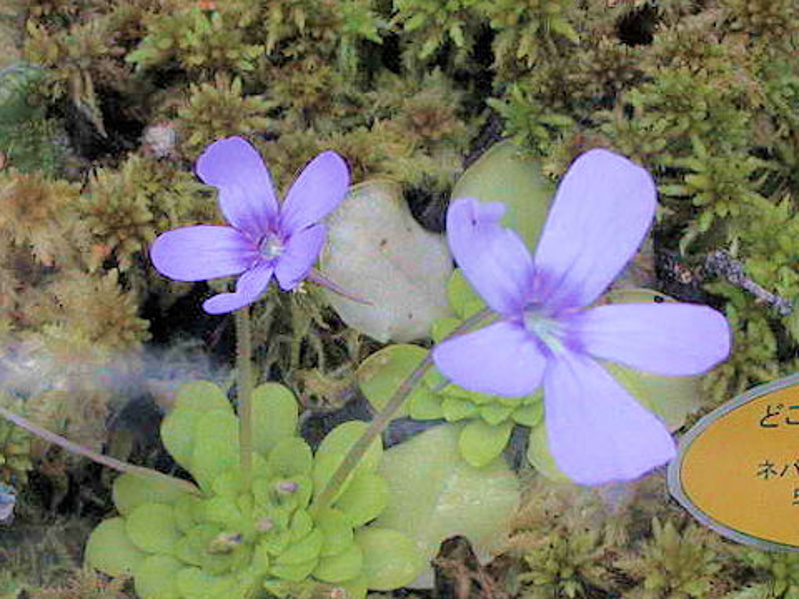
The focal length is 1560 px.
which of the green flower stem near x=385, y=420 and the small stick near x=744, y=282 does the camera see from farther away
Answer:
The small stick
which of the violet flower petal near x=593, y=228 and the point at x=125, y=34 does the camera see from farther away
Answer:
The point at x=125, y=34
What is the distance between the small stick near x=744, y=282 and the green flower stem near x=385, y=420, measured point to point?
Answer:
Approximately 9.1 centimeters
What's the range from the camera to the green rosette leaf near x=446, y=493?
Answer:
Approximately 30.6 centimeters
